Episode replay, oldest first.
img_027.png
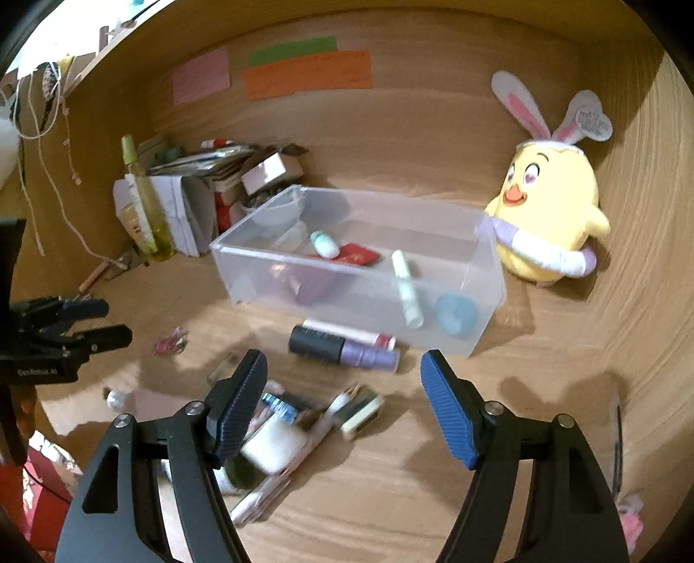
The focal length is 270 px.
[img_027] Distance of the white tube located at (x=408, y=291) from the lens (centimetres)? 18.8 cm.
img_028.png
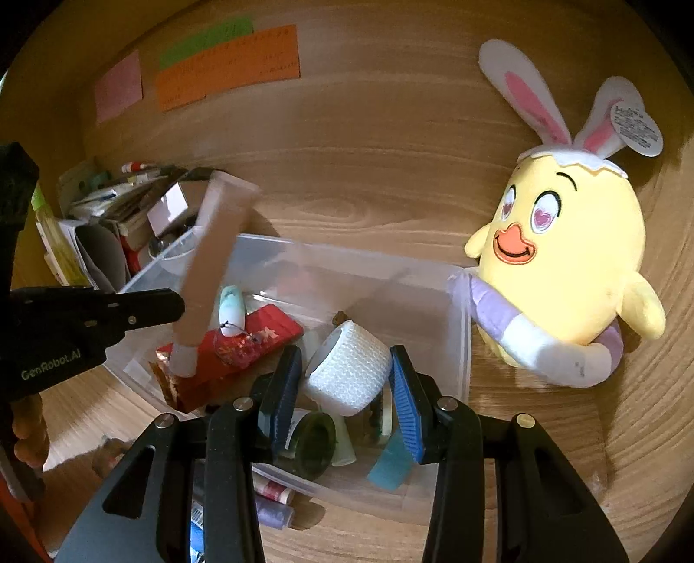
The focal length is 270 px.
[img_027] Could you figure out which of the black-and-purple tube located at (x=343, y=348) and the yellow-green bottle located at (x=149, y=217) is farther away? The yellow-green bottle.
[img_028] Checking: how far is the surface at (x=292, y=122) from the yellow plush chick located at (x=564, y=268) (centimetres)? 27.0 cm.
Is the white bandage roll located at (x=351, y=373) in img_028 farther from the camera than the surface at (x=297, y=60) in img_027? No.
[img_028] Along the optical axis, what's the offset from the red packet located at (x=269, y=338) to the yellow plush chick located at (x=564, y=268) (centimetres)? -10.2 cm.
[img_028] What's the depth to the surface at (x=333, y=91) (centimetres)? 20.7 cm.
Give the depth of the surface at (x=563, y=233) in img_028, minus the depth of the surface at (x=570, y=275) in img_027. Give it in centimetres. -8.0 cm.
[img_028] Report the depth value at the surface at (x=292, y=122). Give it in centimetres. 23.6 cm.
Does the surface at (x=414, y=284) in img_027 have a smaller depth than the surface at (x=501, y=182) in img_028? Yes.
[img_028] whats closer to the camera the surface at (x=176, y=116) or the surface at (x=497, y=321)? The surface at (x=497, y=321).
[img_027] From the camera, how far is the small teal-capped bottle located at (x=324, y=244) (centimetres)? 32.8 cm.
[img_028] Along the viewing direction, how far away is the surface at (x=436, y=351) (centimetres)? 21.1 cm.
